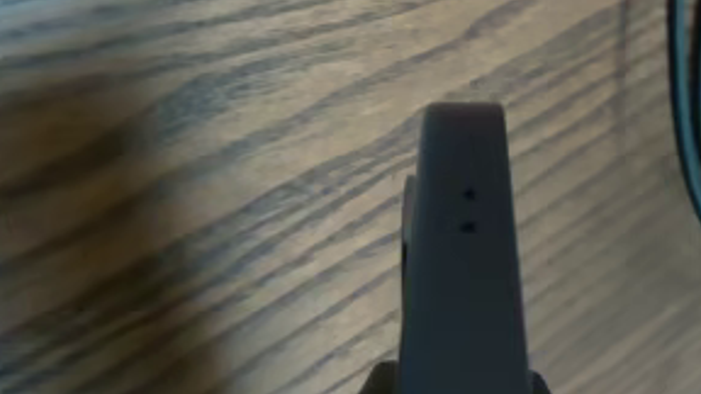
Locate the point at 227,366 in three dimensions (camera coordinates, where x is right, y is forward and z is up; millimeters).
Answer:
(-22, 157, -31)

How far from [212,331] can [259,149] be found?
0.04 metres

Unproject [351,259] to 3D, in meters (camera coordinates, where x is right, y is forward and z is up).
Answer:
(0.001, 0.167, -0.013)

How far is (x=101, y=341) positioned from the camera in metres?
0.14

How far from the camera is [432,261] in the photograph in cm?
8.1

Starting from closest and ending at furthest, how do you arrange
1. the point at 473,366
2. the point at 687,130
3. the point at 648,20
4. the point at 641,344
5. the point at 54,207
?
the point at 473,366 → the point at 54,207 → the point at 648,20 → the point at 687,130 → the point at 641,344

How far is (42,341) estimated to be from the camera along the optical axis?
0.438ft

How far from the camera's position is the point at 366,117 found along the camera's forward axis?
6.21 inches

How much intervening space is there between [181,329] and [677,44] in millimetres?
151

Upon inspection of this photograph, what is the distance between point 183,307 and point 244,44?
0.05 m

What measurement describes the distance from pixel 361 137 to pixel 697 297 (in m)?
0.17

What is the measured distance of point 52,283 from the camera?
0.431 ft

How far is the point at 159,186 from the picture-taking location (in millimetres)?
137

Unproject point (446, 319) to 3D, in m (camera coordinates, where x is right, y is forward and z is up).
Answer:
(0.009, 0.077, -0.012)

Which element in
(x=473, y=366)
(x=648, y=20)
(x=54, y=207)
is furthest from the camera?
(x=648, y=20)

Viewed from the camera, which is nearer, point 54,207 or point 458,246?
point 458,246

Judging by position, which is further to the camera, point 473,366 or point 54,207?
point 54,207

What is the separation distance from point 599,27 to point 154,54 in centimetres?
11.6

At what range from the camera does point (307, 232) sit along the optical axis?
0.16m

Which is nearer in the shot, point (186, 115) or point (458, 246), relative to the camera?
point (458, 246)

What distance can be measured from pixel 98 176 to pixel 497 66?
0.293ft

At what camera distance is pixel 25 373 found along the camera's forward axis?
0.439 ft

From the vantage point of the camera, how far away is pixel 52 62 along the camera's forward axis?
120 millimetres
